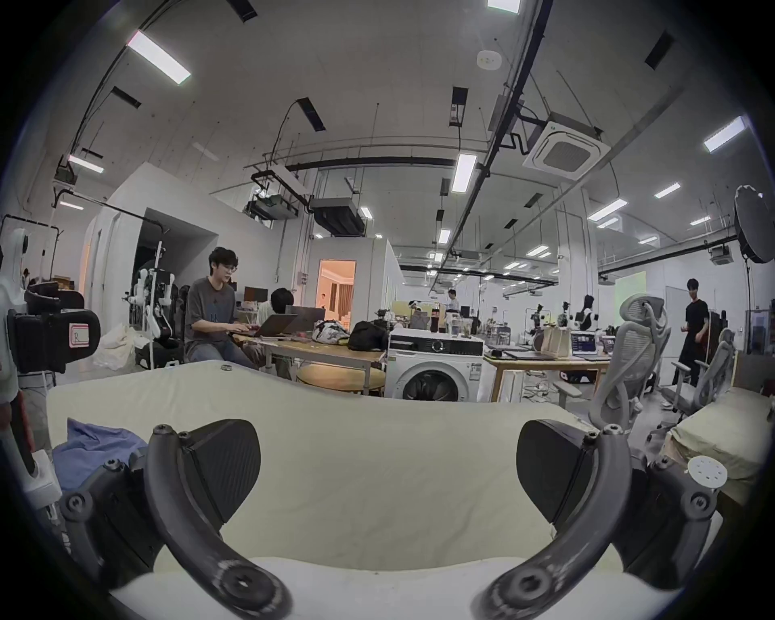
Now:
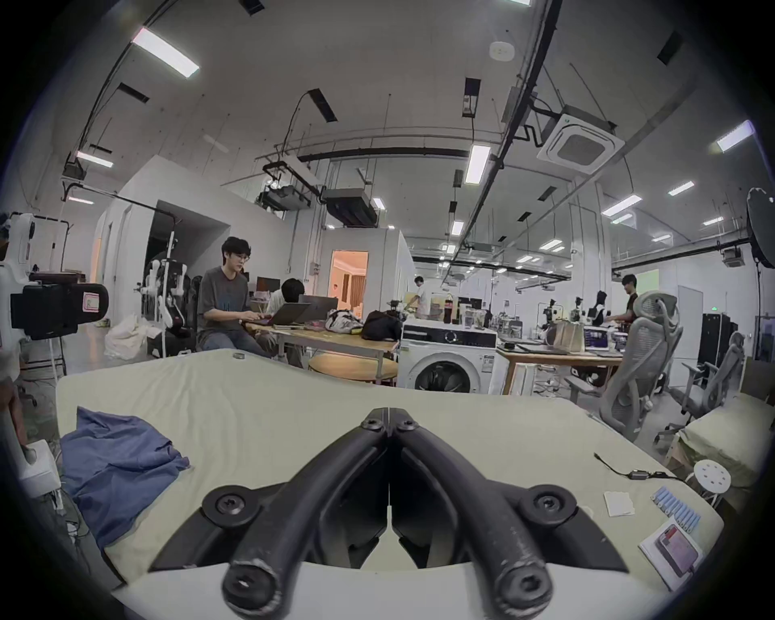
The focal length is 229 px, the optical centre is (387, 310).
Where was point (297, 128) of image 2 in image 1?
[285, 136]
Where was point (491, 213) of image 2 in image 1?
[478, 221]
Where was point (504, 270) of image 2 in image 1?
[491, 277]
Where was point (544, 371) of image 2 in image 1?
[533, 376]
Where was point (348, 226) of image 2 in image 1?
[336, 236]
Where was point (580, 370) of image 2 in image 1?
[569, 374]
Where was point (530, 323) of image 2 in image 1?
[519, 329]
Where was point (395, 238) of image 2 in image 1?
[382, 247]
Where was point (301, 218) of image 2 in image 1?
[289, 227]
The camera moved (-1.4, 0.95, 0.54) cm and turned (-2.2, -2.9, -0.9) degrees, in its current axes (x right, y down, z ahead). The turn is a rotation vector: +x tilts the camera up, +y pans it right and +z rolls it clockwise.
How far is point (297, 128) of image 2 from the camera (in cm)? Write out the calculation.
In image 1: (285, 136)
Lens distortion: too large to triangulate
Estimated depth ≈ 442.1 cm
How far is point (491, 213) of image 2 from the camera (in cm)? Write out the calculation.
In image 1: (478, 221)
Lens distortion: too large to triangulate
Estimated depth ≈ 775.8 cm
